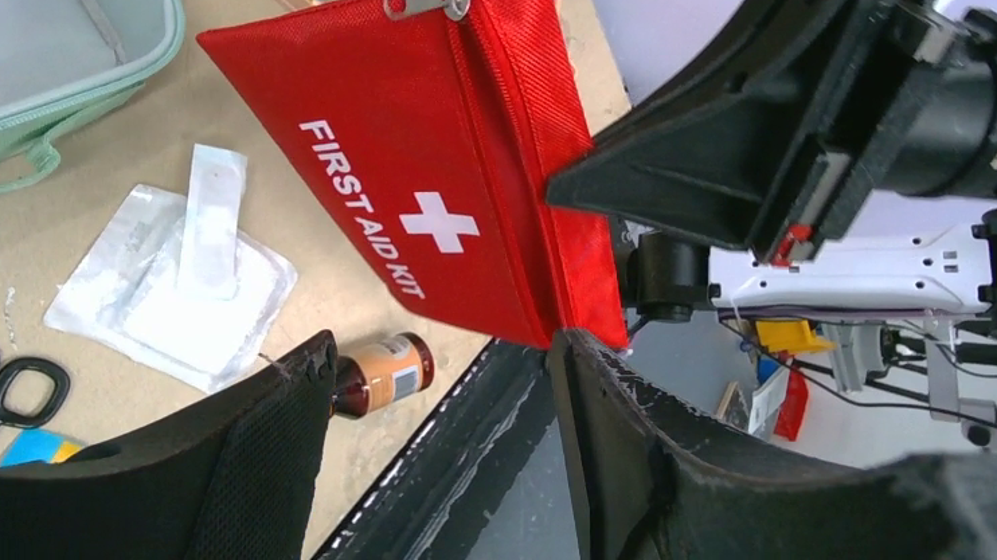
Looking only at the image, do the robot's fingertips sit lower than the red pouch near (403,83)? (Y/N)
Y
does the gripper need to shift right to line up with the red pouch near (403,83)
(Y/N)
N
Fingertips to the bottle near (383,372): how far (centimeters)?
25.5 centimeters
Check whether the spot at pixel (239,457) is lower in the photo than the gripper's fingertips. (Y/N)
Y
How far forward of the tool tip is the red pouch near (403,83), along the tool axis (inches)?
3.6 inches
